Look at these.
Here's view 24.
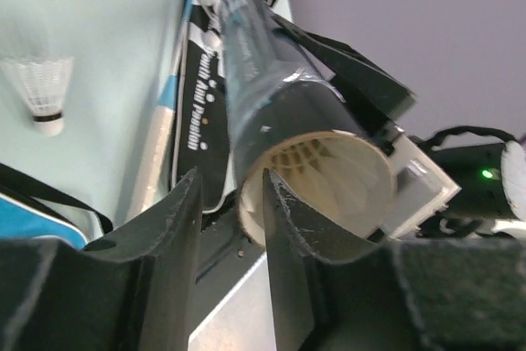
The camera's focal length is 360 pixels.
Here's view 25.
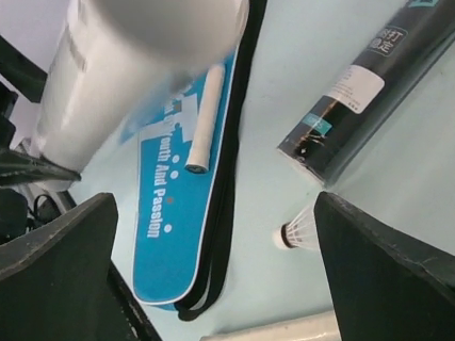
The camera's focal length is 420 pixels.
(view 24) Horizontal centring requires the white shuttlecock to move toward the right.
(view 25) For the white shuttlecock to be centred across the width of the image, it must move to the left.
